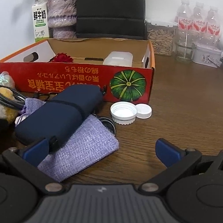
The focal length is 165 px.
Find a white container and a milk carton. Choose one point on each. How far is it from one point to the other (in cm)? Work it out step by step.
White container: pixel (117, 58), depth ≈ 37.3 cm
Milk carton: pixel (40, 23), depth ≈ 63.8 cm
Difference across the image ≈ 39.8 cm
Depth difference = 63.8 − 37.3 = 26.5 cm
Straight-line distance = √(difference across the image² + depth difference²) = √(39.8² + 26.5²) = 47.8 cm
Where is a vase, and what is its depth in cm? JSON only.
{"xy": [61, 12], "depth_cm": 56.4}
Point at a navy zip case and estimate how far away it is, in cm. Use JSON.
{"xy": [62, 115], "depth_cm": 19.7}
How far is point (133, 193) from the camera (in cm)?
5.2
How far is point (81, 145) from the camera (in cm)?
18.9
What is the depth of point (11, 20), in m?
0.780
